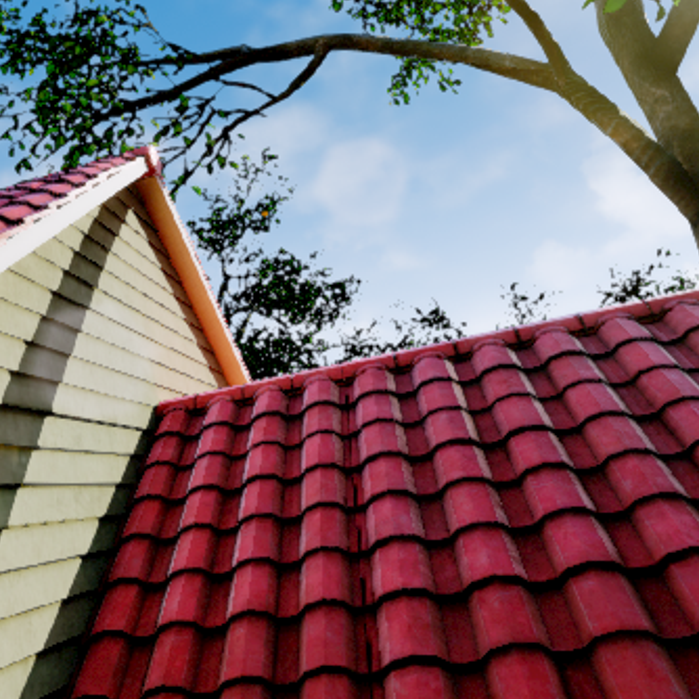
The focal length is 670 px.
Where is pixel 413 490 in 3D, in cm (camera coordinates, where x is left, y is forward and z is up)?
(-42, 523, -100)

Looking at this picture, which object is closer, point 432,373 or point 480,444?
point 480,444

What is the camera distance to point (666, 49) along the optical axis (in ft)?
41.0

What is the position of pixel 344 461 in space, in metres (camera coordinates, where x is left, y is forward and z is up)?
(0.09, 5.67, -0.88)

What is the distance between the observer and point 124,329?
642 cm

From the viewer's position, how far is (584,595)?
4.28 m

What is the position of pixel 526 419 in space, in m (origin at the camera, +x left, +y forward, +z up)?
(-1.30, 5.51, -0.50)

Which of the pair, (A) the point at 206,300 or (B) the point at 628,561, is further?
(A) the point at 206,300

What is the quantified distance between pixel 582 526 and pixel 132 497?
11.6 ft

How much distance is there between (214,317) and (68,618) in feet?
16.2

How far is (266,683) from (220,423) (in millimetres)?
2596

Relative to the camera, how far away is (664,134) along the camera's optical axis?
41.8 ft

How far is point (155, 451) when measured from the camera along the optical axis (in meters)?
6.22

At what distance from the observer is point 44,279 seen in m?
5.00

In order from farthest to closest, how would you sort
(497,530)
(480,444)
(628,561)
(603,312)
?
(603,312) > (480,444) > (497,530) > (628,561)

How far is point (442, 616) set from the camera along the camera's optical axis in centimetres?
442

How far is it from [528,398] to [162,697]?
135 inches

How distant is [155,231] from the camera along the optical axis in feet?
26.0

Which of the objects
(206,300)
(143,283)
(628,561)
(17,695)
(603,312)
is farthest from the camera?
(206,300)

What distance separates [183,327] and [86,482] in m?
3.36

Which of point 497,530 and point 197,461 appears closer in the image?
point 497,530

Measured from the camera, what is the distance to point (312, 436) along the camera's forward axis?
5932 millimetres

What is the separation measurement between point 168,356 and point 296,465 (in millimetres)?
2524
